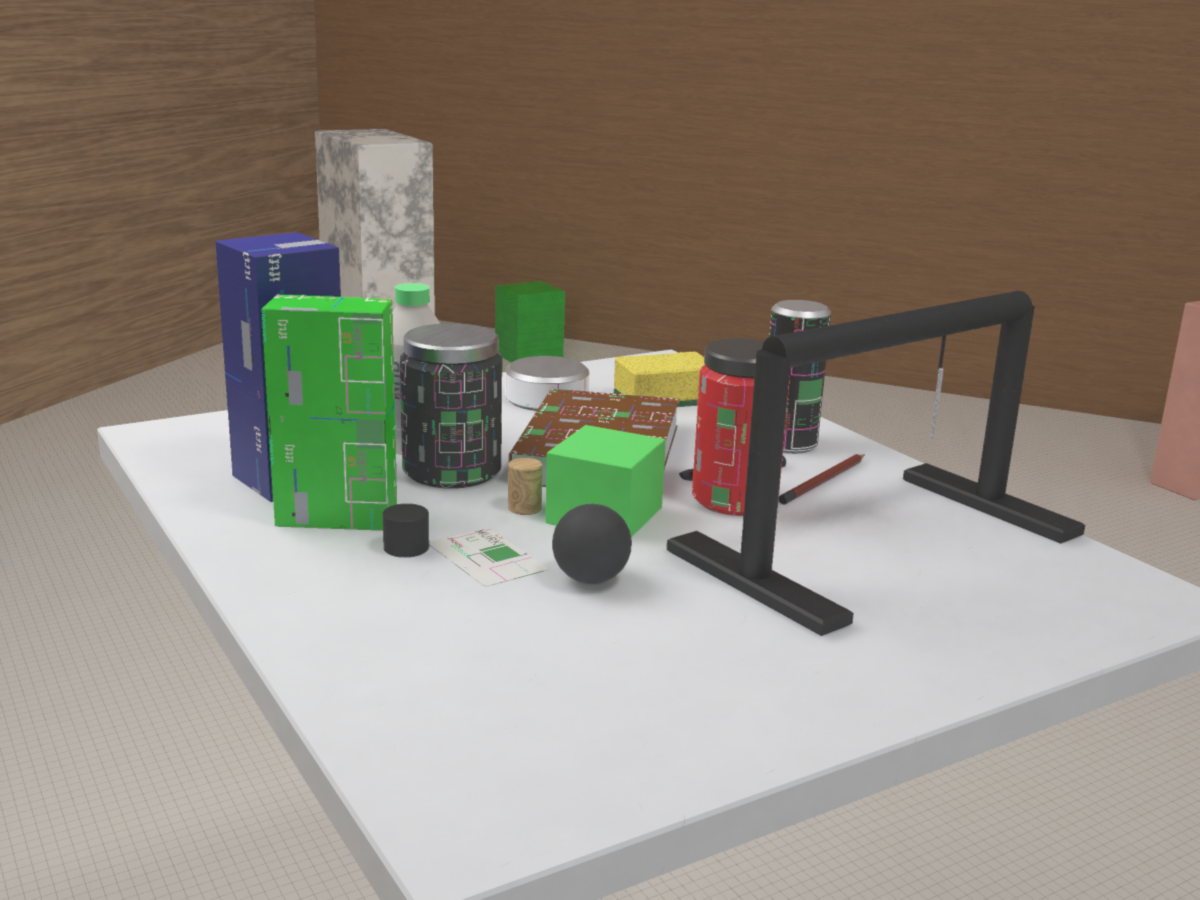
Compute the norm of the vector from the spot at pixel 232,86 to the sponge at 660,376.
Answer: around 3407 millimetres
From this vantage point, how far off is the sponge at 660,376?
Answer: around 1265 millimetres
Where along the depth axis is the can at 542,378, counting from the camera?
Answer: around 1245 millimetres
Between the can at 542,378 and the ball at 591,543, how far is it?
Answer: around 400 millimetres
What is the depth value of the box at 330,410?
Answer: around 943 millimetres
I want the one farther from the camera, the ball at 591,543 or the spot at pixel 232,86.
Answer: the spot at pixel 232,86
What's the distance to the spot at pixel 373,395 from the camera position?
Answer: around 939 millimetres
